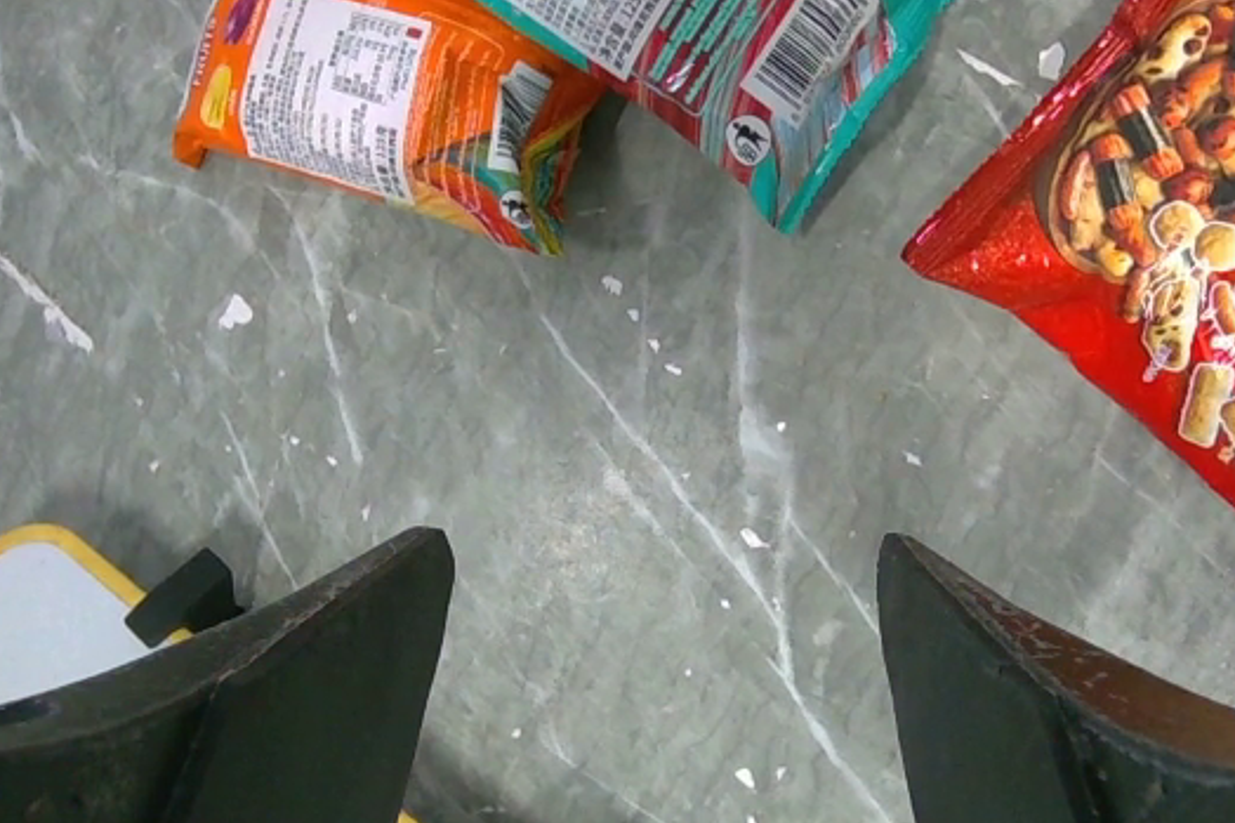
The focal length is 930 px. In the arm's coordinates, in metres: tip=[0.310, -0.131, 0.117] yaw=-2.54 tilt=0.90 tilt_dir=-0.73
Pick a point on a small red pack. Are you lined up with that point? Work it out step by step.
Small red pack: at (1214, 215)
Where the gripper would land if lowered vertically: (821, 516)
Offset right in the picture ≈ 0.089 m
Offset up in the picture ≈ 0.068 m
Picture right, in the arm's axes = (cos(yaw), sin(yaw)) = (cos(-2.54), sin(-2.54)) = (-0.824, -0.566)
Picture up, in the arm's axes = (-sin(yaw), cos(yaw)) = (0.566, -0.824)
Move = offset right × picture right + offset up × picture up = 0.089 × (-0.824, -0.566) + 0.068 × (0.566, -0.824) = (-0.035, -0.106) m
Goal = tip + move = (0.310, -0.131) + (-0.035, -0.106) = (0.275, -0.237) m
Distance to move = √((-0.035)² + (-0.106)²) = 0.112 m
Lined up (within 0.02 m)? 0.112 ≥ 0.02, so no
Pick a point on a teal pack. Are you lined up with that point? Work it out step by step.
Teal pack: at (755, 10)
Where the gripper would land if lowered vertically: (821, 516)
Offset right in the picture ≈ -0.008 m
Offset up in the picture ≈ 0.121 m
Picture right, in the arm's axes = (cos(yaw), sin(yaw)) = (cos(-2.54), sin(-2.54)) = (-0.824, -0.566)
Picture up, in the arm's axes = (-sin(yaw), cos(yaw)) = (0.566, -0.824)
Move = offset right × picture right + offset up × picture up = -0.008 × (-0.824, -0.566) + 0.121 × (0.566, -0.824) = (0.075, -0.095) m
Goal = tip + move = (0.310, -0.131) + (0.075, -0.095) = (0.385, -0.226) m
Distance to move = √(0.075² + (-0.095)²) = 0.121 m
Lined up (within 0.02 m)? 0.121 ≥ 0.02, so no
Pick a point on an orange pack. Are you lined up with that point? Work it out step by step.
Orange pack: at (347, 69)
Where the gripper would land if lowered vertically: (821, 516)
Offset right in the picture ≈ -0.117 m
Offset up in the picture ≈ 0.118 m
Picture right, in the arm's axes = (cos(yaw), sin(yaw)) = (cos(-2.54), sin(-2.54)) = (-0.824, -0.566)
Picture up, in the arm's axes = (-sin(yaw), cos(yaw)) = (0.566, -0.824)
Move = offset right × picture right + offset up × picture up = -0.117 × (-0.824, -0.566) + 0.118 × (0.566, -0.824) = (0.163, -0.031) m
Goal = tip + move = (0.310, -0.131) + (0.163, -0.031) = (0.473, -0.162) m
Distance to move = √(0.163² + (-0.031)²) = 0.166 m
Lined up (within 0.02 m)? 0.166 ≥ 0.02, so no
